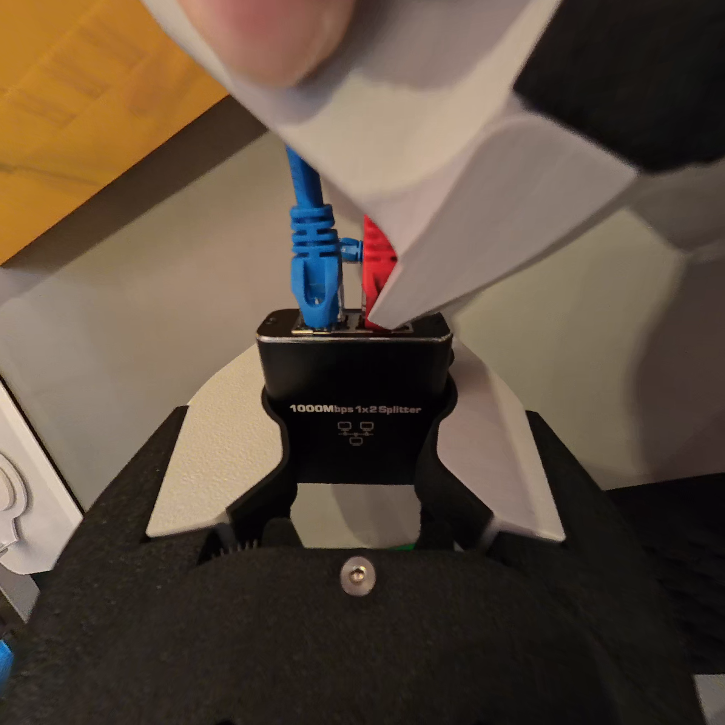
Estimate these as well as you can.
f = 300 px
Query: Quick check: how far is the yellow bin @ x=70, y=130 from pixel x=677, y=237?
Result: 30.3 centimeters
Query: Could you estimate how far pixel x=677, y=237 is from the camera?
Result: 15.1 centimeters
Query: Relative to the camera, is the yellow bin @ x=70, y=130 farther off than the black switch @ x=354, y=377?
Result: yes
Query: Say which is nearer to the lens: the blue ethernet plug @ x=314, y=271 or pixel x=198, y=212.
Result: the blue ethernet plug @ x=314, y=271
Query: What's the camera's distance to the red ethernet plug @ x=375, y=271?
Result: 7.1 centimeters
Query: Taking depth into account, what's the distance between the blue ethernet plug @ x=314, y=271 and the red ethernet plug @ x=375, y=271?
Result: 1.5 centimeters
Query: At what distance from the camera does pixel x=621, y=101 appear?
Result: 2.2 centimeters
